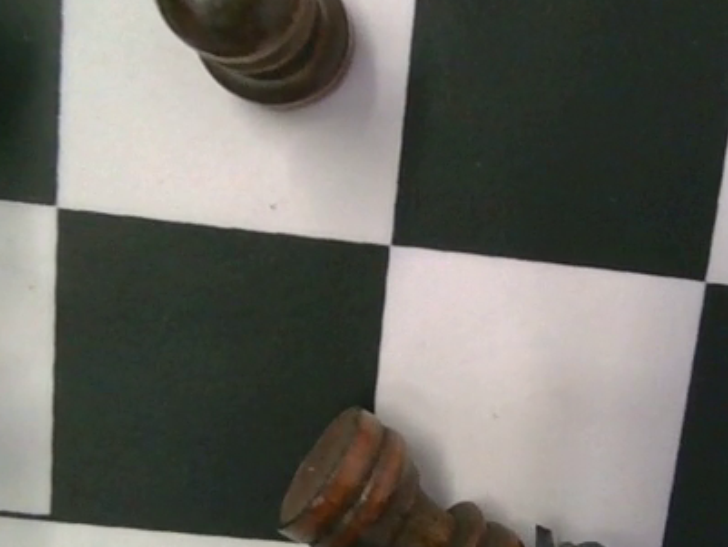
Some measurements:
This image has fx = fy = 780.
Could you work out the distance between the spot at pixel (178, 518) and the board at (561, 88) in centimeters? Roughly is fine. Leave out the unit.
Answer: 7
What's the z-distance of the board at (561, 88) from the camera in centimeters? Roughly is fine. Leave out the unit.
Answer: 9
Need depth of the spot at pixel (80, 4) from the camera. Report lengths in centimeters. Roughly is fine. Leave out the unit.
Answer: 9
Say the depth of the spot at pixel (383, 59). Report lengths in centimeters. Roughly is fine. Leave out the unit.
Answer: 9
Tell me how far into the scene the spot at pixel (351, 402) sits, measured from the camera. Report lengths in centimeters. Roughly is fine. Leave out the unit.
Answer: 9
the depth at the spot at pixel (554, 317) in centimeters? Roughly is fine. Leave out the unit.
Answer: 9
I want to know how far the spot at pixel (40, 71) is from the camera. Report lengths in centimeters. Roughly is fine. Leave out the unit.
Answer: 9
How far away does the spot at pixel (178, 518) sit from the point where this was shot in centimeters? Roughly is fine. Leave out the unit.
Answer: 10
